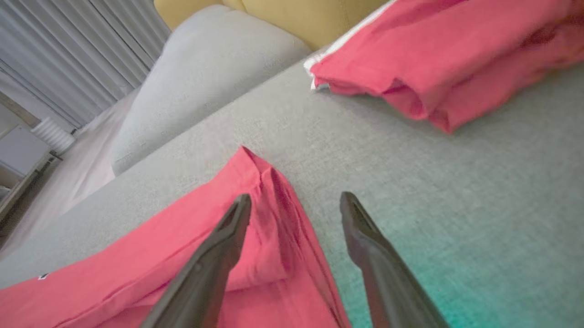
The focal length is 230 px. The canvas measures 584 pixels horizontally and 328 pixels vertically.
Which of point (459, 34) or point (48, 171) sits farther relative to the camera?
point (48, 171)

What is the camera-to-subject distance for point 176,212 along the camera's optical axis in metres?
0.159

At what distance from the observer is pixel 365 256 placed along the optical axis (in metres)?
0.076

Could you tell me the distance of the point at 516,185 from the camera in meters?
0.101

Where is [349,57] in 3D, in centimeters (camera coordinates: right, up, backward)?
(4.2, 9.3, -16.5)

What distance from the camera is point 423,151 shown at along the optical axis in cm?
12.9

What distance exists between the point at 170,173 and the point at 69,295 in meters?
0.123

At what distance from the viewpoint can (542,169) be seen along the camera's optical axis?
0.328ft

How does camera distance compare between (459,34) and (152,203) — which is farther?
(152,203)

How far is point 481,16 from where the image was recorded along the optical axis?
120 millimetres

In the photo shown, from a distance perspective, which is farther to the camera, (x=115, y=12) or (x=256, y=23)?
(x=115, y=12)

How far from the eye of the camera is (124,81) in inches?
116.94

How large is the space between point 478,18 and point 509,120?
6.0 centimetres

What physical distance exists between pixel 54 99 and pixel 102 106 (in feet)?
1.806

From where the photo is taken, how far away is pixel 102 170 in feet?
5.060

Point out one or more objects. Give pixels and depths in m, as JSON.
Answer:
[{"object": "folded garment", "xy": [446, 58], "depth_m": 0.106}]

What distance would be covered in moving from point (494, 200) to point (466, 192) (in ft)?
0.038

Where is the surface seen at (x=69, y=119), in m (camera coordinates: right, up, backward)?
(-3.114, 0.874, -3.005)
